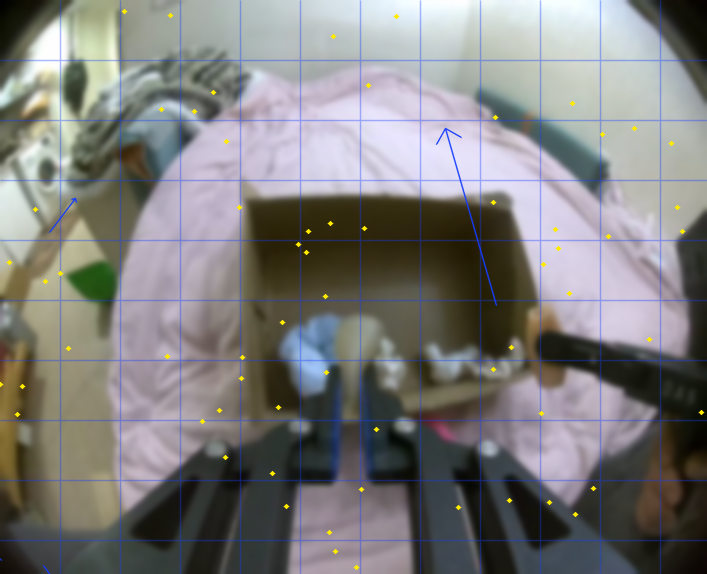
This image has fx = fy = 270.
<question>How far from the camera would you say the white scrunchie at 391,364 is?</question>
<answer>Around 25.9 cm</answer>
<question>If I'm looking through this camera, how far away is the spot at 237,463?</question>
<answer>Around 6.6 cm</answer>
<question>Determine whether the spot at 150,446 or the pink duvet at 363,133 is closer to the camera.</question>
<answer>The spot at 150,446</answer>
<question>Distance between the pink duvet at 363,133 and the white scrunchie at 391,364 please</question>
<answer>Around 81.2 cm</answer>
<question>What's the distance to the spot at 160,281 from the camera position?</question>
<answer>Around 30.7 cm</answer>
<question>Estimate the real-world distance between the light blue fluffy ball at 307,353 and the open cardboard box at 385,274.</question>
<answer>Around 15.0 cm</answer>
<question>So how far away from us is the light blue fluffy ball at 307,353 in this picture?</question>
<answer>Around 22.3 cm</answer>
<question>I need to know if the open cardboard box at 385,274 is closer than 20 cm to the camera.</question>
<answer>No</answer>
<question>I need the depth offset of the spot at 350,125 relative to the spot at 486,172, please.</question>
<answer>Around 14.6 cm</answer>
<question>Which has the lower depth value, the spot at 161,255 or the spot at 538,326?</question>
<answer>The spot at 538,326</answer>
